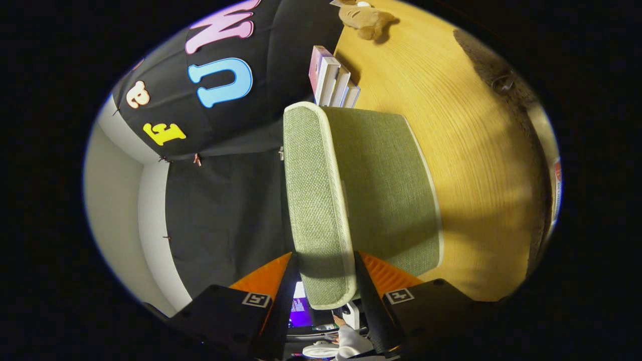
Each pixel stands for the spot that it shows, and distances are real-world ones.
How far is pixel column 225, row 184 away from pixel column 412, row 215? Round it. 115 cm
Give the depth of pixel column 203, row 274 relative to the camera. Round it. 80 cm
Which is nearest the camera out of pixel column 225, row 184 and pixel column 306, row 238? Pixel column 306, row 238
How far from the camera would you say pixel column 205, row 144 is? Round it. 96 cm
which one closer to camera, pixel column 412, row 215 or pixel column 197, row 175? Pixel column 412, row 215
